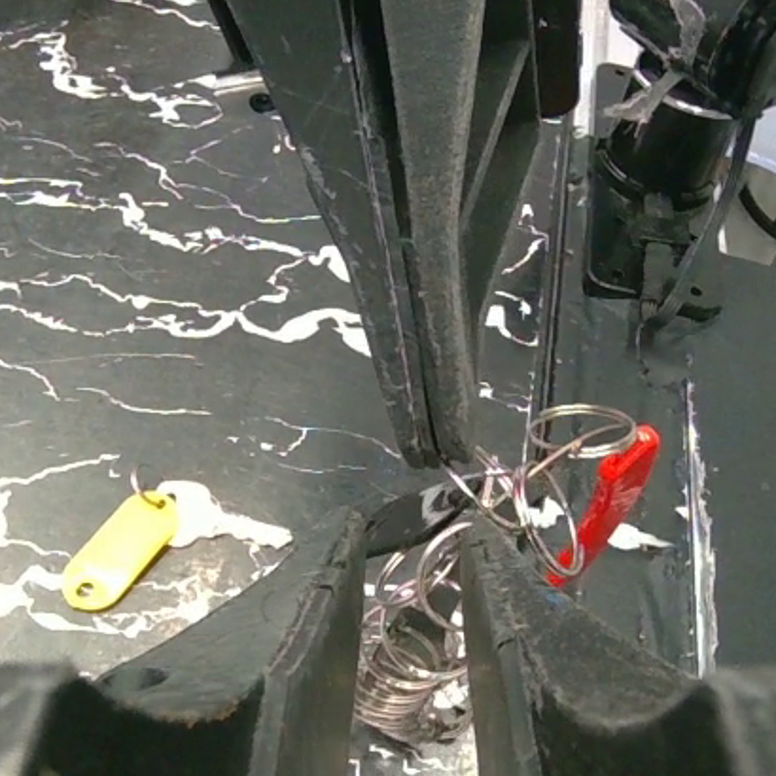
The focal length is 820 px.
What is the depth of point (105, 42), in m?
0.460
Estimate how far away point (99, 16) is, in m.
0.474
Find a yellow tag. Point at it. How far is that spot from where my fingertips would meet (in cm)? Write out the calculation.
Where the fingertips would meet: pixel (409, 525), depth ≈ 14.9 cm
Yellow tag: pixel (133, 534), depth ≈ 29.2 cm
Ahead = object depth − fingertip depth = 29.2 − 14.9 = 14.3 cm
Right of the fingertips ≈ -10.1 cm
Down from the fingertips ≈ 2.0 cm
Distance = √(ahead² + right² + down²) = √(14.3² + (-10.1)² + 2.0²) = 17.6 cm
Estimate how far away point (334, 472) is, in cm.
32.3
